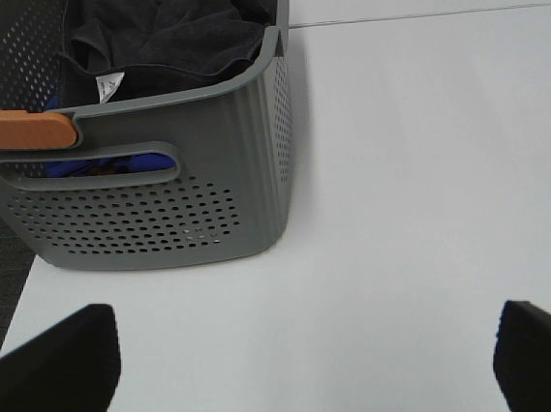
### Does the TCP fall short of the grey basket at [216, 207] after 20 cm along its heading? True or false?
true

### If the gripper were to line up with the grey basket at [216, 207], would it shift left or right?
Left, I think.

